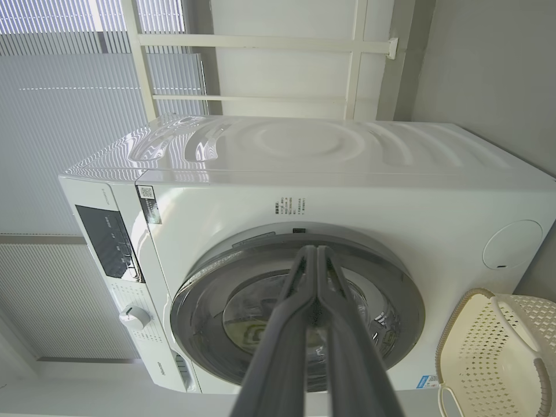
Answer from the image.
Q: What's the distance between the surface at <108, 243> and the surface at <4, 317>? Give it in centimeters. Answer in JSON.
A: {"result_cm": 193}
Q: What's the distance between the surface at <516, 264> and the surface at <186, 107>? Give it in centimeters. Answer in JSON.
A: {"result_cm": 110}
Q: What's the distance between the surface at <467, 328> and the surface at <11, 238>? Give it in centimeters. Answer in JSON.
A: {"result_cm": 192}
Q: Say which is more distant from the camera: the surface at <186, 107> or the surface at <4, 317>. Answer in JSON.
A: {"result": "surface at <4, 317>"}
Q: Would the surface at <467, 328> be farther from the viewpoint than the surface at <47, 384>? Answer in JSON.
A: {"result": false}
